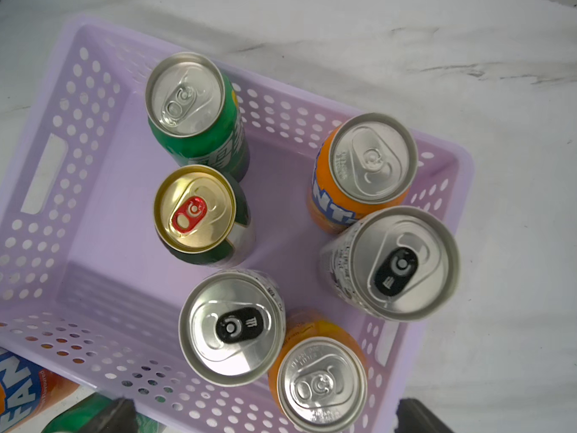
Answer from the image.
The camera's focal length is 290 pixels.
how far forward along the gripper's pointing direction is the basket at <74, 291> relative to the finger tips
Options: 19cm | 55cm | 95cm | 32cm

19cm

how far forward along the gripper's pointing direction is the slim can at <193, 107> relative to the finger tips
Options: 9cm | 15cm

15cm

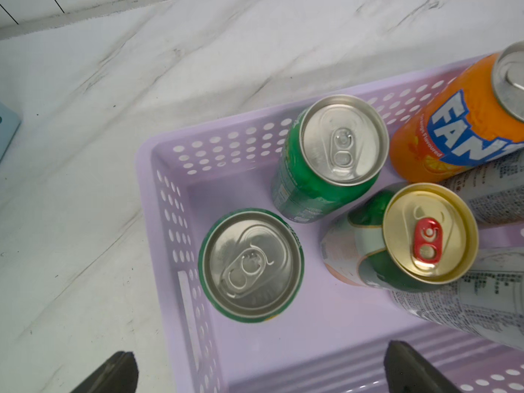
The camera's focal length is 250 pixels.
how far forward along the gripper's pointing direction is the gold-topped can at <403, 243> relative to the finger tips
Options: 2cm | 10cm | 3cm | 6cm

6cm

how far forward along the gripper's pointing direction is the lilac basket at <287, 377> relative to the finger tips
Options: 16cm | 8cm

8cm

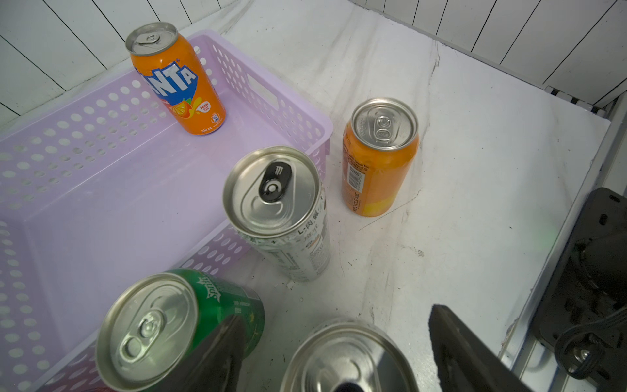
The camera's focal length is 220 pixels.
how far forward along the gripper's pointing direction is the silver-topped can at <273, 196> relative to the finger tips
Options: 2cm | 4cm

4cm

how far forward along the gripper's pointing direction is the orange can at <164, 59> relative to the finger tips
Options: 20cm | 10cm

20cm

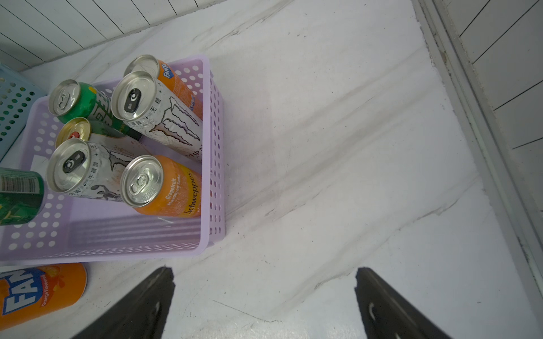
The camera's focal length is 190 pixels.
how far forward along the gripper's pointing direction is the lilac basket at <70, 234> relative to the finger tips
Options: 10cm | 20cm

20cm

how far forward along the gripper's pointing direction is the slim can at <161, 187> relative to the finger tips
Options: 11cm | 5cm

11cm

